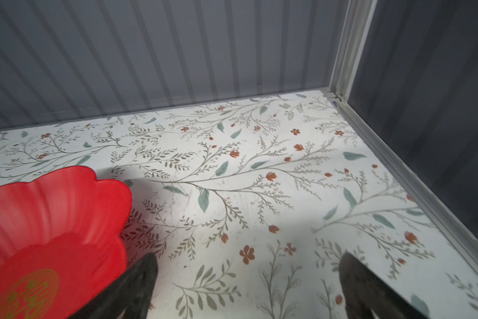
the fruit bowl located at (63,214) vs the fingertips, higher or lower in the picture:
Higher.
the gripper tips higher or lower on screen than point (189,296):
Higher.
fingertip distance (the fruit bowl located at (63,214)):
26.5 centimetres.
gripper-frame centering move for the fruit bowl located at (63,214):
22.8 centimetres left, then 7.2 centimetres down.
